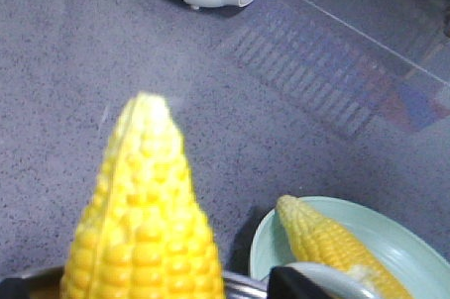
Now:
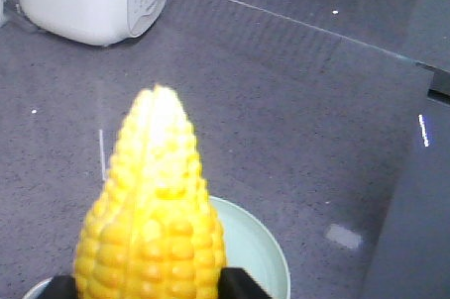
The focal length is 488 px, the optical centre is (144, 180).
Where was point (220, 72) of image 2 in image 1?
[329, 76]
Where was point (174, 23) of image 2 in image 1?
[269, 12]
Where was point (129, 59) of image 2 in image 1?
[224, 31]
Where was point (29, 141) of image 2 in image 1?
[107, 82]
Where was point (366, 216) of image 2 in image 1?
out of view
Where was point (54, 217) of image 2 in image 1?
hidden
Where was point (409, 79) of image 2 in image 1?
out of view
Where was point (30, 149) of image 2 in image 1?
[109, 92]
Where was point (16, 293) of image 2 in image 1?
out of view
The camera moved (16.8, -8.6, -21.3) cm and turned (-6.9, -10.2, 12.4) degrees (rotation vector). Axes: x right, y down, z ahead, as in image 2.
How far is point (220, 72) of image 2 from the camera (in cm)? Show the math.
Match in image 1: (329, 76)
Lens distortion: small
Corrected for the turn = (329, 76) rotated by (6.9, 10.2, -12.4) degrees = (408, -52)
Shift in x = 408 - 220 = 188 px
Pixels from centre = 408 - 144 = 264 px
Depth = (focal length * move right - pixels from centre * move ahead) / shift = (488 * 16.8 - 264 * (-21.3)) / 188 = (8198.4 - (-5623.2)) / 188 = 13821.6 / 188 = 73.5 cm
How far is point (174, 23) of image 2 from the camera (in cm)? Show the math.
Match in image 1: (269, 12)
Lens distortion: small
Corrected for the turn = (269, 12) rotated by (6.9, 10.2, -12.4) degrees = (325, -105)
Shift in x = 325 - 174 = 151 px
Pixels from centre = 325 - 144 = 181 px
Depth = (focal length * move right - pixels from centre * move ahead) / shift = (488 * 16.8 - 181 * (-21.3)) / 151 = (8198.4 - (-3855.3)) / 151 = 12053.7 / 151 = 79.8 cm
